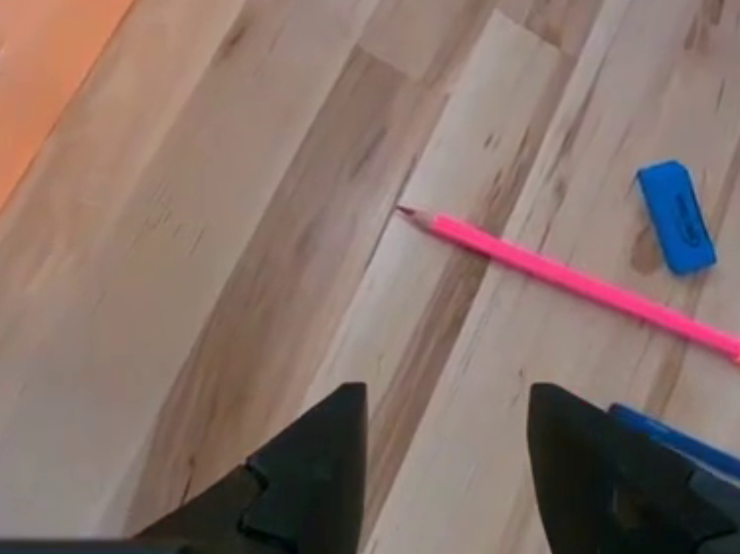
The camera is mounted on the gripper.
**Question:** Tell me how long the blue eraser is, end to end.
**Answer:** 4.9 centimeters.

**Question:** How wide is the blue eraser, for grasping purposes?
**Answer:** 2.3 centimeters.

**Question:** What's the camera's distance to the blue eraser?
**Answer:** 28.6 centimeters.

